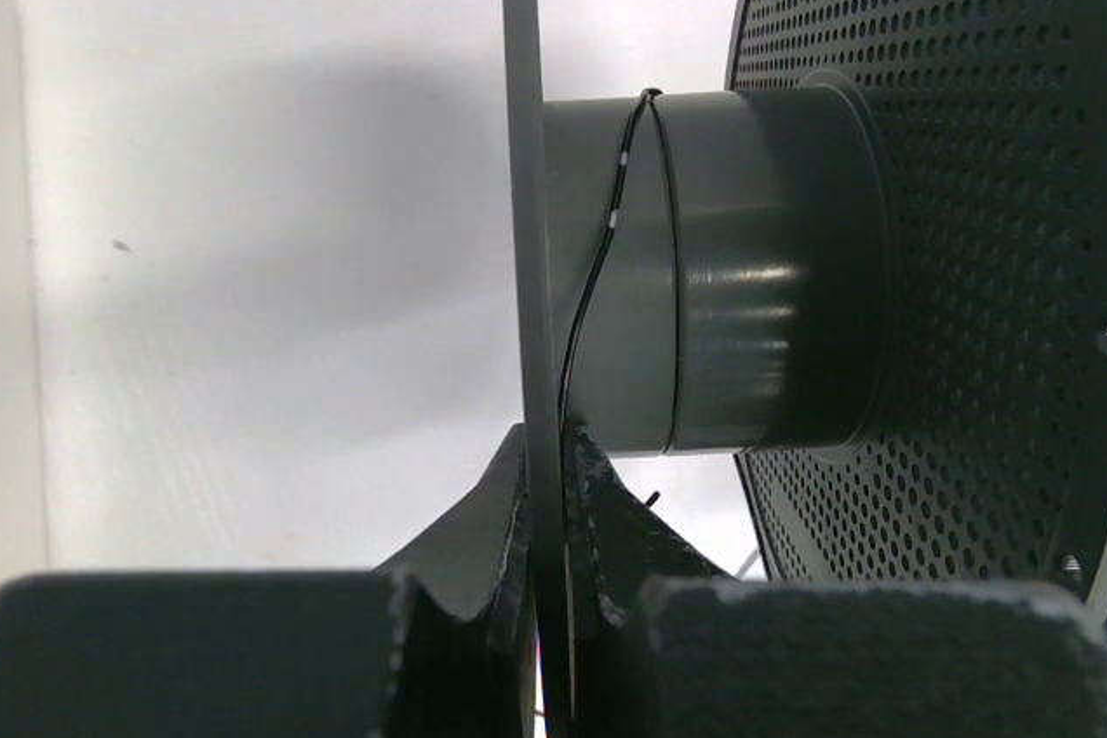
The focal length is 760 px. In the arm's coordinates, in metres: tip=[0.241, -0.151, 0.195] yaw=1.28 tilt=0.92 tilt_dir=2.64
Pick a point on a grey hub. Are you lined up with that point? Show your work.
Grey hub: at (724, 272)
Spot straight below the gripper: (453, 399)
Error right in the picture: about 0.031 m
Error up in the picture: about 0.033 m
Picture right, in the arm's axes = (cos(yaw), sin(yaw)) = (cos(1.28), sin(1.28)) = (0.287, 0.958)
Picture up, in the arm's axes = (-sin(yaw), cos(yaw)) = (-0.958, 0.287)
Move = error right * picture right + error up * picture up = 0.031 * (0.287, 0.958) + 0.033 * (-0.958, 0.287) = (-0.023, 0.039) m
Goal = tip + move = (0.241, -0.151) + (-0.023, 0.039) = (0.218, -0.112) m
Length of the move = sqrt((-0.023)^2 + 0.039^2) = 0.045 m
Lined up (within 0.02 m)? 0.045 >= 0.02, so no
